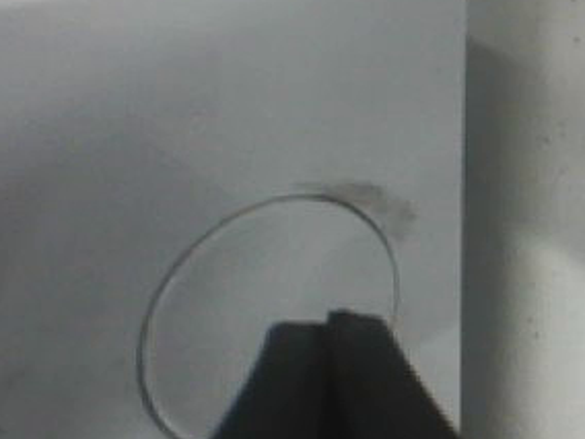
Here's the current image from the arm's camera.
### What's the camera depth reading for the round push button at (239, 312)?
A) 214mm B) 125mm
B

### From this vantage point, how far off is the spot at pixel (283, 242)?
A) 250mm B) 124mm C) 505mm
B

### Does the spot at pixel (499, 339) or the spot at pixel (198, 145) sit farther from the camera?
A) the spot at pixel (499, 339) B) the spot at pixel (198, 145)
A

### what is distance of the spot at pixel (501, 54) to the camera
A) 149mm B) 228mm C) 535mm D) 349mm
A

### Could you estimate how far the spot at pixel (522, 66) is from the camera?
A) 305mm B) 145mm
B

